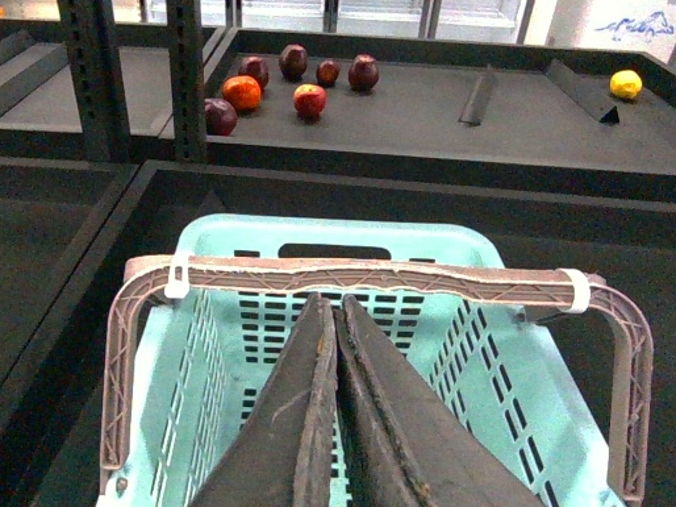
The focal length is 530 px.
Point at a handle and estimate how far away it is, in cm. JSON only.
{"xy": [567, 290], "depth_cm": 26.5}
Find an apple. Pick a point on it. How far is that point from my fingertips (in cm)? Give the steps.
Where the fingertips would meet: pixel (335, 292), depth ≈ 10.2 cm
Apple: pixel (311, 98), depth ≈ 117.4 cm
Forward = object depth - fingertip depth = 117.4 - 10.2 = 107.2 cm
Right of the fingertips ≈ 5.4 cm
Down from the fingertips ≈ -24.0 cm
Total distance = sqrt(forward^2 + right^2 + down^2) = sqrt(107.2^2 + 5.4^2 + (-24.0)^2) = 110.0 cm
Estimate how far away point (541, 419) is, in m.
0.341
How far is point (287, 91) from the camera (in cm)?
133.5
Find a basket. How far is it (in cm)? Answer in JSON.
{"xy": [208, 352], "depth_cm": 47.6}
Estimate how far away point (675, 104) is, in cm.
128.8
